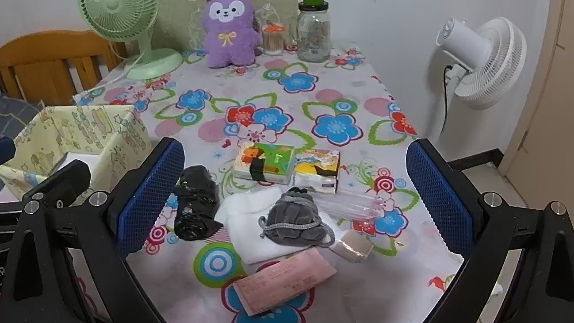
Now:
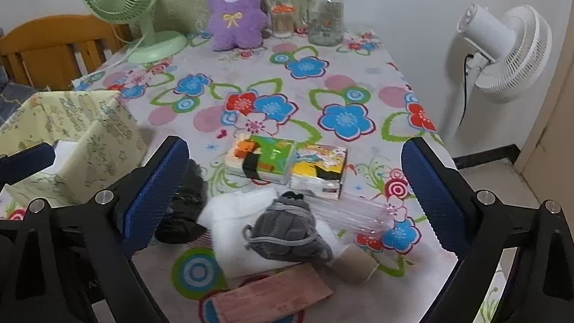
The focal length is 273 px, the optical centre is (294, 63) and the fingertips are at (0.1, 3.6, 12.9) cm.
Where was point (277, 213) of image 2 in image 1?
[287, 204]
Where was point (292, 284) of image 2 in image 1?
[302, 266]
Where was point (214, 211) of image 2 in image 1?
[228, 208]
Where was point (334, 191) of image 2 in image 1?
[332, 186]
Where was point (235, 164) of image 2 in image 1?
[243, 169]
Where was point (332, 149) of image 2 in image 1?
[327, 152]
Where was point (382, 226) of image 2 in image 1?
[374, 214]
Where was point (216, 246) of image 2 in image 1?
[234, 237]
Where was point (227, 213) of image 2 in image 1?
[240, 209]
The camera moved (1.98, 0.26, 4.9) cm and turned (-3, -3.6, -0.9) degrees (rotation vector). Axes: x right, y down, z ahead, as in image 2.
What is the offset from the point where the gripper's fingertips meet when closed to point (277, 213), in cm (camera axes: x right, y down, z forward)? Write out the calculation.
Same point in image 1: (287, 204)
Lens distortion: significant, but it mostly cancels in the depth
Corrected for the turn = (287, 204) rotated by (3, 3.6, 0.9) degrees = (302, 186)
Parallax in y = 186 - 213 = -27 px
Pixels from centre = 186 - 63 = 123 px
Depth = (focal length · move down - pixels from centre · move ahead) / parallax = (273 · 0.26 - 123 · 4.9) / (-27) = (70.98 - 602.7) / (-27) = -531.72 / (-27) = 19.7 cm
Right of the camera ≈ -1.4 cm
Down from the camera ≈ 12.1 cm
Offset = (right, down, depth) - fingertips = (-1.4, 12.1, 19.7) - (0.1, 3.6, 12.9) = (-1.5, 8.5, 6.8) cm
If I closed now, would that point be between the fingertips? no
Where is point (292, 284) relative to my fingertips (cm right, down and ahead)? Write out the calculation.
Same point in image 1: (302, 266)
Lens distortion: too large to triangulate
Estimated depth ≈ 17.0 cm
Right of the camera ≈ -0.2 cm
Down from the camera ≈ 18.2 cm
Offset = (right, down, depth) - fingertips = (-0.2, 18.2, 17.0) - (0.1, 3.6, 12.9) = (-0.3, 14.6, 4.1) cm
If I closed now, would that point be between the fingertips? no
